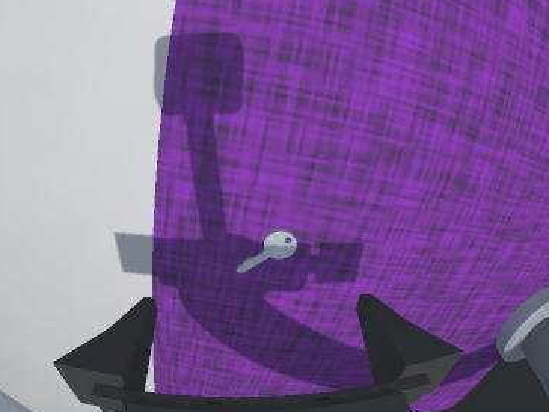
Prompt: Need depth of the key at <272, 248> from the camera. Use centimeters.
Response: 18.8 centimeters

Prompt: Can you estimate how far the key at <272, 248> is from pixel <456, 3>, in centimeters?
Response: 17.7 centimeters

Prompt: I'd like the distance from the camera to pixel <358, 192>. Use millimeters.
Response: 177 millimeters

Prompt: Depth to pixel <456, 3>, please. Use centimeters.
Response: 12.9 centimeters

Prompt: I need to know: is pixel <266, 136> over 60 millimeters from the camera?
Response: yes

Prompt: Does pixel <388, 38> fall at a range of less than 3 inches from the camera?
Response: no

